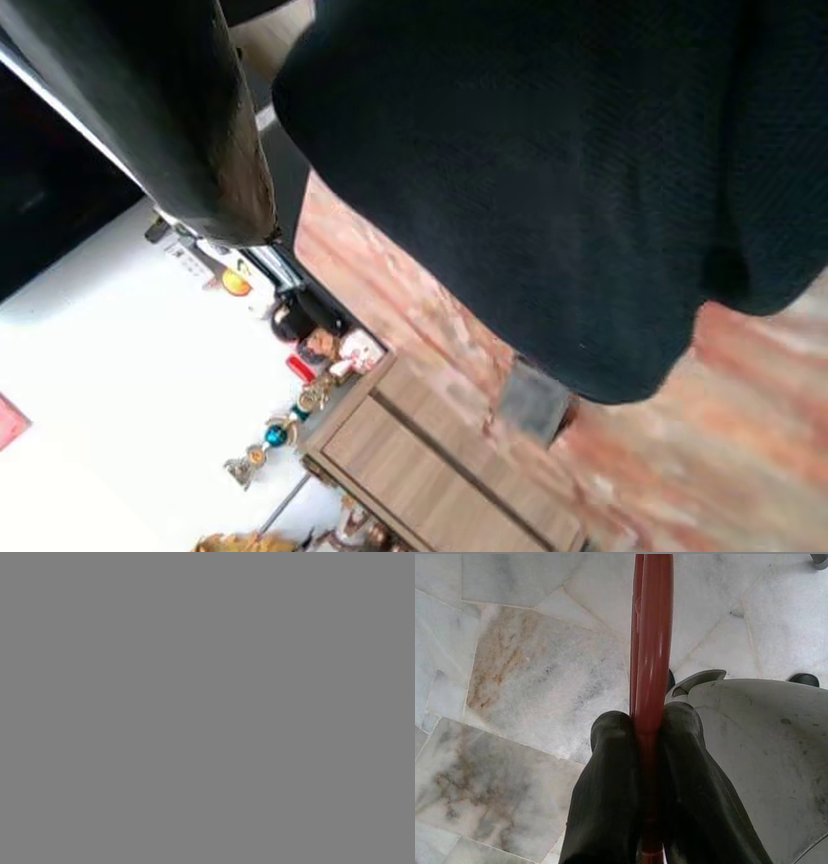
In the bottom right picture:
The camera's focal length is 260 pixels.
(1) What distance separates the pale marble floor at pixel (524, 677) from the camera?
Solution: 63.9 centimeters.
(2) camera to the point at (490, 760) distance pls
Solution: 69.1 centimeters.
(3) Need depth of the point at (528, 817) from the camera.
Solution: 71.0 centimeters.
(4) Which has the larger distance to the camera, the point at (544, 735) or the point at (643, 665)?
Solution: The point at (544, 735).
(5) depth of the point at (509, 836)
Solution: 72.7 centimeters.
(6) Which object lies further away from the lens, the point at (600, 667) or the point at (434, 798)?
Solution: The point at (434, 798).
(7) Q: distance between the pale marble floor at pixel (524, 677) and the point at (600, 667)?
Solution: 19.5 centimeters.
